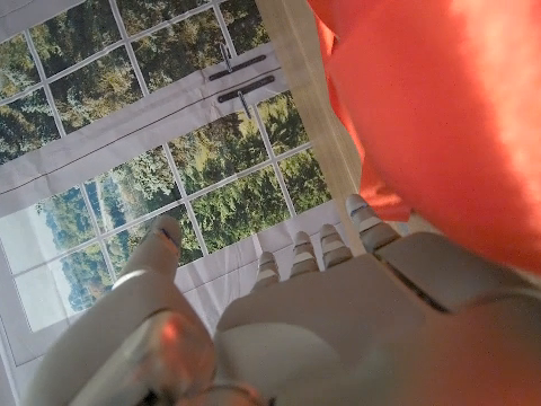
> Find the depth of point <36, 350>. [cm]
50.1 cm.
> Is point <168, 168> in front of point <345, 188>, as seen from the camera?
No.
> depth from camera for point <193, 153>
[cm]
52.1 cm.
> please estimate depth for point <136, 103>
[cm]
52.4 cm.
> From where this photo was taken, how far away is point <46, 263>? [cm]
51.3 cm.
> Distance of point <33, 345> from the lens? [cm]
50.2 cm.
